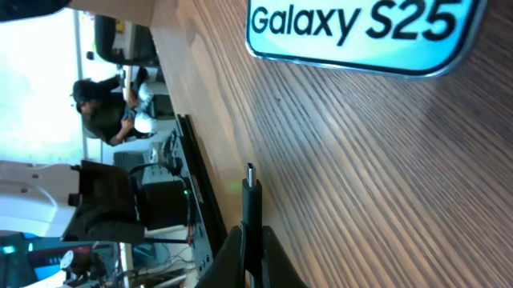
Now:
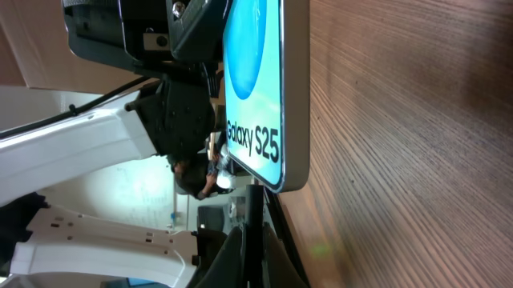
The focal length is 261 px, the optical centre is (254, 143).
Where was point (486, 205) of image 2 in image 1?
[439, 108]
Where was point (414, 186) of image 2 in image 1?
[351, 95]
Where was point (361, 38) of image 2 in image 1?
out of view
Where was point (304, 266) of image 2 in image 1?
[218, 203]
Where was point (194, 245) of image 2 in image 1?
[74, 181]
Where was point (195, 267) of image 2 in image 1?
[75, 208]
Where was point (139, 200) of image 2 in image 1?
[38, 144]
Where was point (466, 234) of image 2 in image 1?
[406, 147]
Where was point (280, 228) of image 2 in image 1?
[195, 164]
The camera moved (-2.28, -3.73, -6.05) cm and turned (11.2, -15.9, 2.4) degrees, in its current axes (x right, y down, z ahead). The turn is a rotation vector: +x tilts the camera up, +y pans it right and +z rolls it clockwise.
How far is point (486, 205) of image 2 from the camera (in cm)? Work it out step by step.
Same point in image 1: (439, 108)
Lens distortion: small
With the camera's turn undone = (439, 108) rotated by (-11.2, 15.9, -2.4) degrees = (574, 145)
Parallax in x = 574 - 486 = 88 px
Pixels from centre = 574 - 254 = 320 px
Depth = (focal length * move right - pixels from centre * move ahead) / parallax = (261 * (-2.28) - 320 * (-6.05)) / 88 = (-595.08 - (-1936)) / 88 = 1340.92 / 88 = 15.2 cm
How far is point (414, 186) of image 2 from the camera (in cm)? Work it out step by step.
Same point in image 1: (351, 95)
Lens distortion: small
With the camera's turn undone = (351, 95) rotated by (-11.2, 15.9, -2.4) degrees = (441, 137)
Parallax in y = 137 - 186 = -49 px
Pixels from centre = 137 - 143 = -6 px
Depth = (focal length * move down - pixels from centre * move ahead) / parallax = (261 * (-3.73) - (-6) * (-6.05)) / (-49) = (-973.53 - 36.3) / (-49) = -1009.83 / (-49) = 20.6 cm
